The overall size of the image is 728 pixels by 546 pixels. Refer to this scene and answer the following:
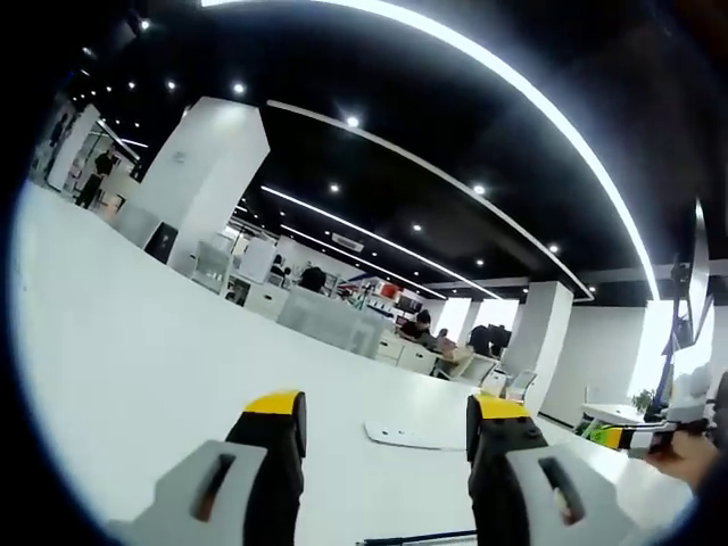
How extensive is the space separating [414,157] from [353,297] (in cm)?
335.9

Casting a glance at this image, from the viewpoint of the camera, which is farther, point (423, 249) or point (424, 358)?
point (423, 249)

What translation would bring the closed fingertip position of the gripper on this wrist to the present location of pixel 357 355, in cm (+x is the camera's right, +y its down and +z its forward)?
(-9.5, 24.8, 77.9)

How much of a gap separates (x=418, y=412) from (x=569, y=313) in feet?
15.57

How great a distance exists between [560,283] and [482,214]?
2.07 metres

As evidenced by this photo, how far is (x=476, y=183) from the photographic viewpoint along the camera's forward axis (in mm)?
2846

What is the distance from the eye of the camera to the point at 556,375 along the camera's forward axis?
386.8cm

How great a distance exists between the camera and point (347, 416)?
1.146 feet

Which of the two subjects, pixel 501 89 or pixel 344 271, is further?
pixel 344 271

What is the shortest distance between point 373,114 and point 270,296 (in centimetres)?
228.4

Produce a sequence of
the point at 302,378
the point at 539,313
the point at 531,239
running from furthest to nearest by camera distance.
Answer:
the point at 539,313
the point at 531,239
the point at 302,378

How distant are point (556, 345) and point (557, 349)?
11.3cm

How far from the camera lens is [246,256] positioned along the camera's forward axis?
204.4 cm

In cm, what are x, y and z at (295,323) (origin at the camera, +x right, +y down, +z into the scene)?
(-37.1, 18.8, 95.7)

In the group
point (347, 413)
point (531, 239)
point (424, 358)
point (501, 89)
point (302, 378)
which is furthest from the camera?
point (531, 239)

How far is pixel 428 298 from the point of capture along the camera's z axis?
212.28 inches

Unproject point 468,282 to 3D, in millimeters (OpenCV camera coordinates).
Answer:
(1973, 79, 5310)

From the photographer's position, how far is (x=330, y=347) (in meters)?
0.85

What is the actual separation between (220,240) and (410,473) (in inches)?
96.42

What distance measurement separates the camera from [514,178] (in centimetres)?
239.8

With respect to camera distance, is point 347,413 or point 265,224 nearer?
point 347,413

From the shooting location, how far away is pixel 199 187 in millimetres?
1802

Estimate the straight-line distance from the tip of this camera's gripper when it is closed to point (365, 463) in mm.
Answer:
204

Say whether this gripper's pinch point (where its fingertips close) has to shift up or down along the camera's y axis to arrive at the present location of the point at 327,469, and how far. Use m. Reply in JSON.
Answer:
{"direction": "down", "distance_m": 0.154}

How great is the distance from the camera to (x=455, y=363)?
91.53 inches

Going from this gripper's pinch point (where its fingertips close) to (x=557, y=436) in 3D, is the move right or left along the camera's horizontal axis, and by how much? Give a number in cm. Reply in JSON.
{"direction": "right", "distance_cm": 53.2}

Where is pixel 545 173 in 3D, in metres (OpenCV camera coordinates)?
(1.837, -1.194, 2.055)
